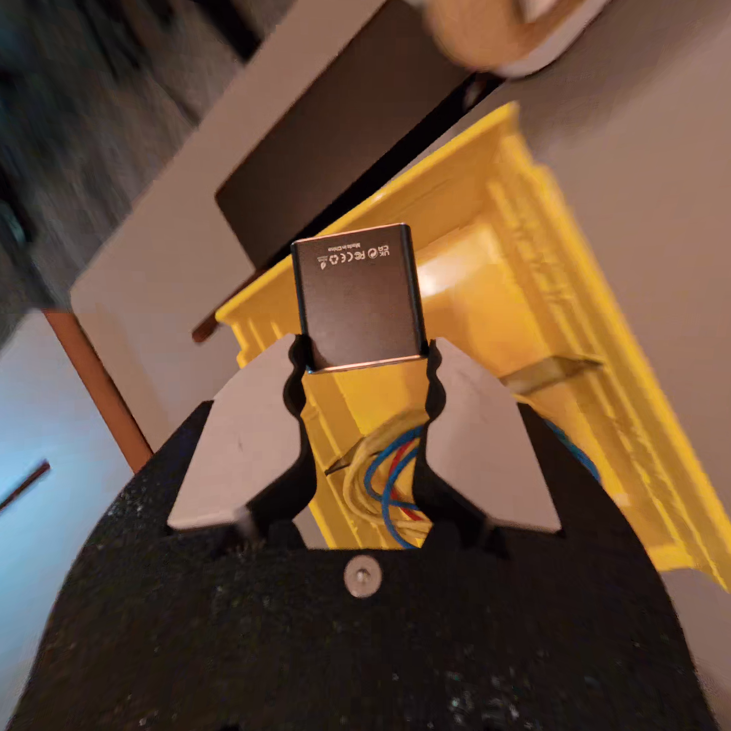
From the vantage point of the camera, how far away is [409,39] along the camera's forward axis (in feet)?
0.817

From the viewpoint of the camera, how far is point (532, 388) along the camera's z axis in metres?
0.222

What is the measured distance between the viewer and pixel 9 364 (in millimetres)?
441

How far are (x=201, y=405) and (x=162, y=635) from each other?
56mm

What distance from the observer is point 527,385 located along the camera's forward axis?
0.227 m

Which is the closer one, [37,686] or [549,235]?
[37,686]

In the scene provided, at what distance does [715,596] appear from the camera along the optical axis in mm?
236

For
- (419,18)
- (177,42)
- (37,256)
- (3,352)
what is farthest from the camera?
(37,256)

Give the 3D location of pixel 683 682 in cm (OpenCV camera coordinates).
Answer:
(4.4, 4.4, 4.2)

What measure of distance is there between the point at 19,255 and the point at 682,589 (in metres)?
2.574

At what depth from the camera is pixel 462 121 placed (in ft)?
0.809

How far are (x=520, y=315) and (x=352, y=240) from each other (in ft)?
0.594

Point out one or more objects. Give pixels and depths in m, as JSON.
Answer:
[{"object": "small black switch", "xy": [358, 298], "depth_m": 0.129}, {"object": "yellow bin", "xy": [526, 276], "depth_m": 0.222}]

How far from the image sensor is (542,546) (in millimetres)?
57

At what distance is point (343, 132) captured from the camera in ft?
0.907

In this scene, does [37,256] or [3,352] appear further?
[37,256]

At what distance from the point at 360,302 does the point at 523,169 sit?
0.114 m

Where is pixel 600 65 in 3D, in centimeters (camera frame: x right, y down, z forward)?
(16.5, -21.0, 21.5)
